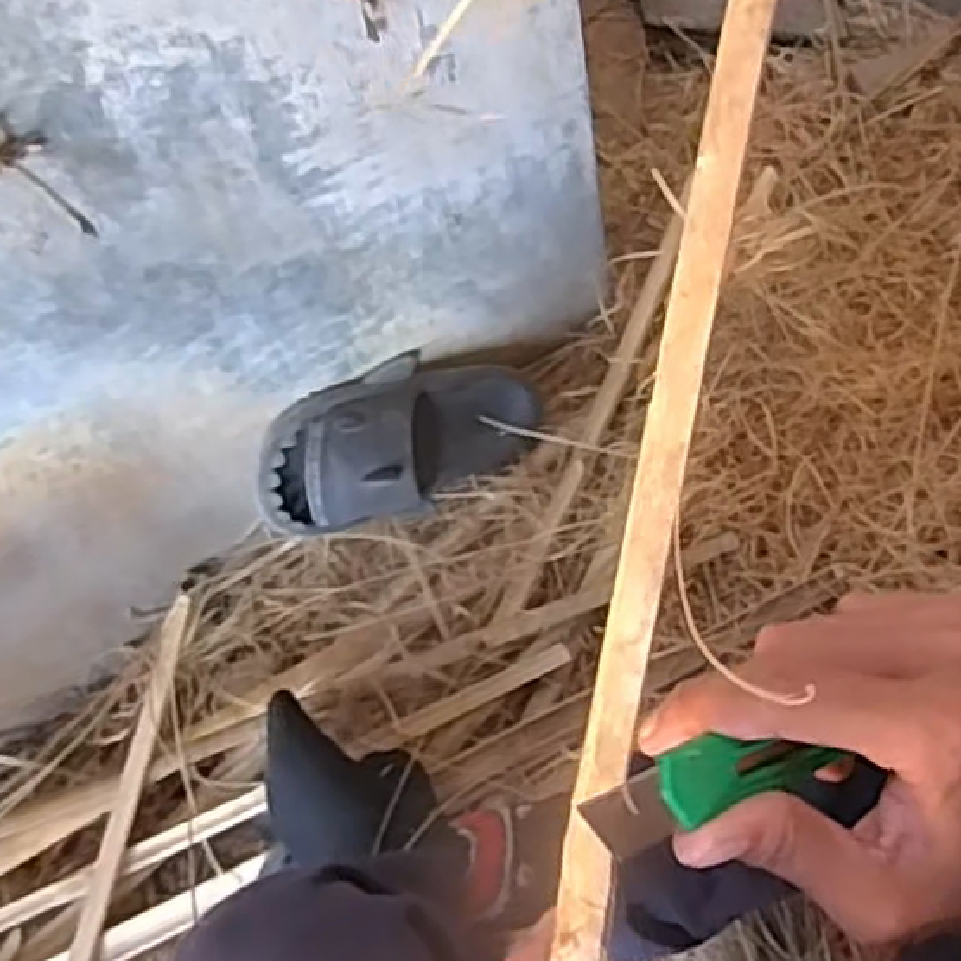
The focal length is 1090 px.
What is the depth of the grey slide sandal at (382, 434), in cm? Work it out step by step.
Endpoints: (259, 501), (533, 386)
Actual size ≈ 28.7 cm
Size in the image = sqrt((533 - 259)^2 + (501 - 386)^2) = 297 px
Distance = focal length * actual size / size in the image = 1090 * 28.7 / 297 = 105.3 cm
